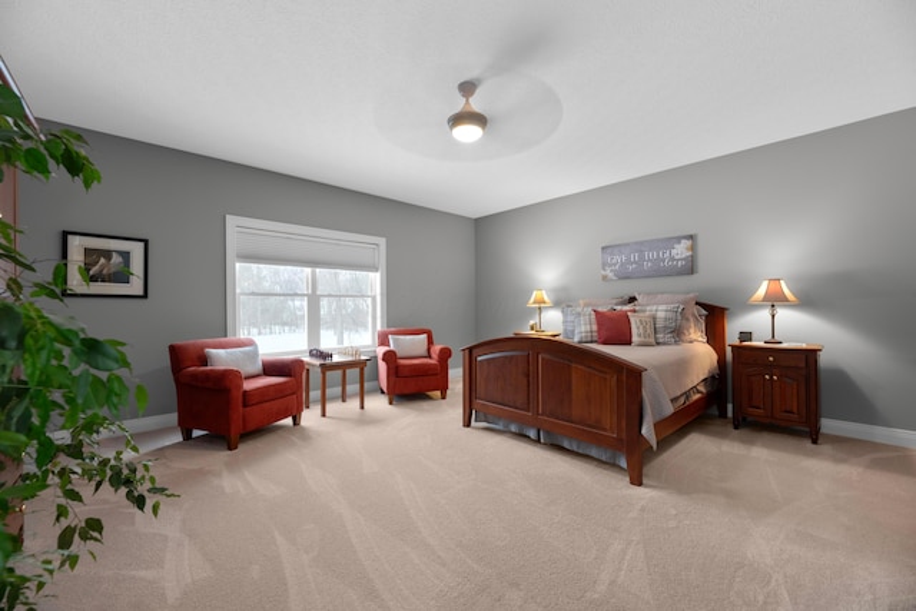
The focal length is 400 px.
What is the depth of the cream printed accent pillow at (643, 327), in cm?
379.9
